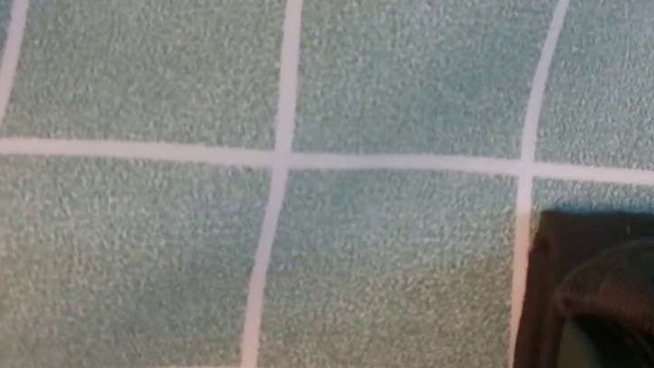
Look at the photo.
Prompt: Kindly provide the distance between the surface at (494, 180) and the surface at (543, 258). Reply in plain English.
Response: The distance from the surface at (494, 180) to the surface at (543, 258) is 1.6 cm.

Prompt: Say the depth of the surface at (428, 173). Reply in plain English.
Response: The distance from the camera to the surface at (428, 173) is 14.0 cm.

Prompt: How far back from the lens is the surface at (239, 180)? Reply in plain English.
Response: The estimated depth of the surface at (239, 180) from the camera is 13.5 cm.

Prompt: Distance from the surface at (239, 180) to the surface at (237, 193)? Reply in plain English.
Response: The direct distance between the surface at (237, 193) and the surface at (239, 180) works out to 0.2 cm.

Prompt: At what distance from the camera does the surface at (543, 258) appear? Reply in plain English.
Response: The surface at (543, 258) appears at a camera distance of 14.0 cm.

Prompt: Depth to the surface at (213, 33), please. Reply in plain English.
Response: The surface at (213, 33) has a depth from the camera of 13.6 cm.

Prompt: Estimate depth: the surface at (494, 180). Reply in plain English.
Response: The distance from the camera to the surface at (494, 180) comes out to 14.2 cm.

